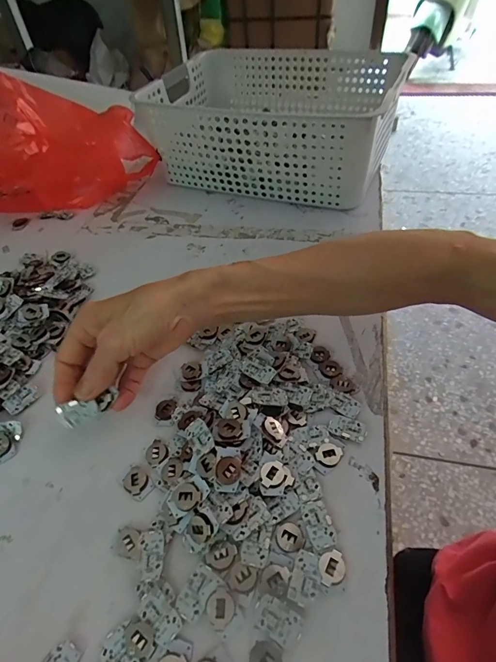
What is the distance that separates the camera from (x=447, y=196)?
6.919 ft

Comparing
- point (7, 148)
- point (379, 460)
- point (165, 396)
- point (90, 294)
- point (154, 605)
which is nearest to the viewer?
point (154, 605)

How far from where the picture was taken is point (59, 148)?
553 millimetres

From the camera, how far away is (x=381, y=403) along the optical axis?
1.045 ft

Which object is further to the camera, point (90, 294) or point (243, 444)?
point (90, 294)

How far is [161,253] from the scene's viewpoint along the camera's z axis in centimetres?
49.0

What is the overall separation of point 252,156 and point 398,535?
95.7 cm

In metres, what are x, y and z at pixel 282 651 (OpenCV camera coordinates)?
(0.020, 0.184, 0.216)

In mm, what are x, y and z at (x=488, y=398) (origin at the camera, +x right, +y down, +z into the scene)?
(766, 215, 1200)

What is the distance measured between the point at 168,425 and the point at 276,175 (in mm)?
365

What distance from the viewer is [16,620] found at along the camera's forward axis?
0.782 feet

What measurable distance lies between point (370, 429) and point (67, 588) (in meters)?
0.24

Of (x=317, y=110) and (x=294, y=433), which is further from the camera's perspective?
(x=317, y=110)

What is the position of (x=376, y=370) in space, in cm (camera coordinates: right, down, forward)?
(11.7, 3.6, 34.2)

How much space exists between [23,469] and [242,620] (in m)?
0.21

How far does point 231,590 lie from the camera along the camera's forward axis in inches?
9.29

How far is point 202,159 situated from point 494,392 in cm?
118.1

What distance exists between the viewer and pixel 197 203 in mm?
585

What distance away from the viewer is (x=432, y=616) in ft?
1.13

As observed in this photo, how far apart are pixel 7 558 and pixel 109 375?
5.61 inches

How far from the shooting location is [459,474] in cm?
104.4

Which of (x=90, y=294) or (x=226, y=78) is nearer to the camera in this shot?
(x=90, y=294)

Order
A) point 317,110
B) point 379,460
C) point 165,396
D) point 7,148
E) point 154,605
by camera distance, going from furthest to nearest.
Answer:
point 317,110 → point 7,148 → point 165,396 → point 379,460 → point 154,605
